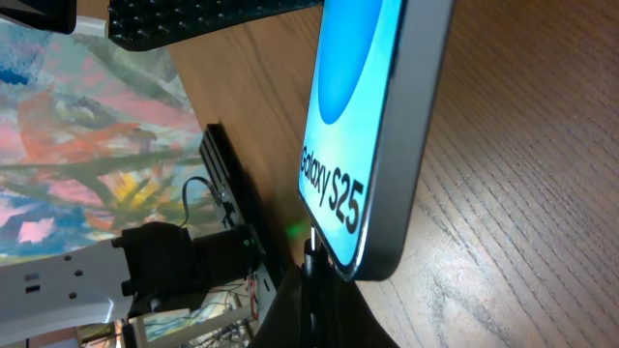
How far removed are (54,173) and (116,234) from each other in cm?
43.0

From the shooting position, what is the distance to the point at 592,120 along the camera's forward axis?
0.15m

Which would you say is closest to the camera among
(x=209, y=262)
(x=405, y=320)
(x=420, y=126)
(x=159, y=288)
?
(x=420, y=126)

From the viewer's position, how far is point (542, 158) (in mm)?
170

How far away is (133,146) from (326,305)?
3.339ft

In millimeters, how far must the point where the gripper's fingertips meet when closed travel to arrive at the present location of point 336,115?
54

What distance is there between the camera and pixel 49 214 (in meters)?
0.99

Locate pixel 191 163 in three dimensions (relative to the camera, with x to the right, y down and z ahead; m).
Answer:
(-0.412, -0.031, 1.118)

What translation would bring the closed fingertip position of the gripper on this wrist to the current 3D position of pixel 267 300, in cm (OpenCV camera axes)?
(-4.5, 11.4, 26.9)

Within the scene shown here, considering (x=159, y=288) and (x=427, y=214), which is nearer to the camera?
(x=427, y=214)

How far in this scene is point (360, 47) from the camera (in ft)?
0.19

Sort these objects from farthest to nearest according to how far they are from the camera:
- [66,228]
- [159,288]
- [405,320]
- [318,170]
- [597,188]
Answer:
1. [66,228]
2. [159,288]
3. [405,320]
4. [597,188]
5. [318,170]

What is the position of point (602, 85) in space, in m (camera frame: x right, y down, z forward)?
(0.141, -0.041, 0.148)

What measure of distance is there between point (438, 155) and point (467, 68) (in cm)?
5.8

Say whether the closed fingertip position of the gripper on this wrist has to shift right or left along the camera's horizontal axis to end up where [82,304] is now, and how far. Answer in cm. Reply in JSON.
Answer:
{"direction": "left", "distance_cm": 18.5}

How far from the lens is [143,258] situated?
0.30 metres

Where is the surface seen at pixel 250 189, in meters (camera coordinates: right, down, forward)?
(-0.077, 0.024, 0.428)

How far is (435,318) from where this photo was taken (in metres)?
0.23

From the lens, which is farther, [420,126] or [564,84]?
[564,84]

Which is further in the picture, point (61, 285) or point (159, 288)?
point (159, 288)

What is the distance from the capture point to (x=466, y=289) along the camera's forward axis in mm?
211

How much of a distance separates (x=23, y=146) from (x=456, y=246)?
0.99 m

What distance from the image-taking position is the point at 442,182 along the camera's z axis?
216mm

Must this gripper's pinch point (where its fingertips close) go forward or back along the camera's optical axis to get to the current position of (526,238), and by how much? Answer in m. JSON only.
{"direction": "forward", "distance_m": 0.085}

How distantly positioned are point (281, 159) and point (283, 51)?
0.12 meters

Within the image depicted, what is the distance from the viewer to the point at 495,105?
7.30 inches

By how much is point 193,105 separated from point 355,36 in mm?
552
